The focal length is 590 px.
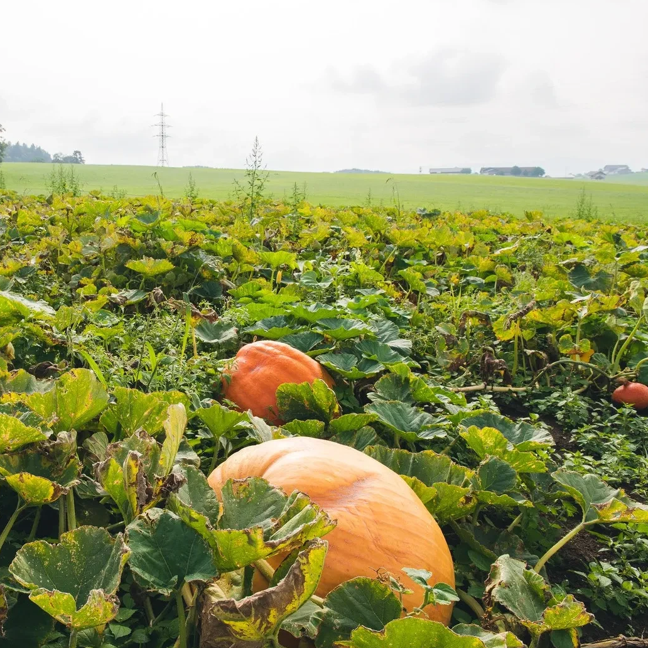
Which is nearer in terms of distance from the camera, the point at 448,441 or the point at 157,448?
the point at 157,448

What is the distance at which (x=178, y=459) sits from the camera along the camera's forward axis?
144 cm

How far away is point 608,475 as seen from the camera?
2.29 metres

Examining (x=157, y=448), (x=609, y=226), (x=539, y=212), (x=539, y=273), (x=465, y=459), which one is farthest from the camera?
(x=539, y=212)

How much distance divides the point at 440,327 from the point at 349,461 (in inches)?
74.5

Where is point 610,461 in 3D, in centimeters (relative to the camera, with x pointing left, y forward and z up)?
(-111, 229, -53)

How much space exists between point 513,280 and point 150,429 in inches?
149

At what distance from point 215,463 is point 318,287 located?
2004 mm

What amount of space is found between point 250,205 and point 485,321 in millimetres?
3568

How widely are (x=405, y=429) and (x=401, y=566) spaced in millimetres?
698

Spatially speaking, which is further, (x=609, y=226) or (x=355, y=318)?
(x=609, y=226)

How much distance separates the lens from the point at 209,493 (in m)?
1.13

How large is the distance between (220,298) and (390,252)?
6.01ft

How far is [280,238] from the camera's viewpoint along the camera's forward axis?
17.4 ft

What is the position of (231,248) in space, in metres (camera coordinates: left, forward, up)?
(0.63, 4.02, 0.51)

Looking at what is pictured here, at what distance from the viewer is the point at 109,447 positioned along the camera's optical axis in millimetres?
1255

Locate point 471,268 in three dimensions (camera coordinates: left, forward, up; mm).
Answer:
(-1272, 5086, 479)

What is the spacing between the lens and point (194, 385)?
2.23 m

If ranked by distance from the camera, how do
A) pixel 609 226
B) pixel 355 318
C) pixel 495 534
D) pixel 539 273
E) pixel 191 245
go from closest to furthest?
pixel 495 534 → pixel 355 318 → pixel 191 245 → pixel 539 273 → pixel 609 226

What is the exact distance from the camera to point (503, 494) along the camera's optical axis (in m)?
1.67

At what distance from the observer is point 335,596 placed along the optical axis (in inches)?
40.9

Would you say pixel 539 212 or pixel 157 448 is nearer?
pixel 157 448

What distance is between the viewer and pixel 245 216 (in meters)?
6.28
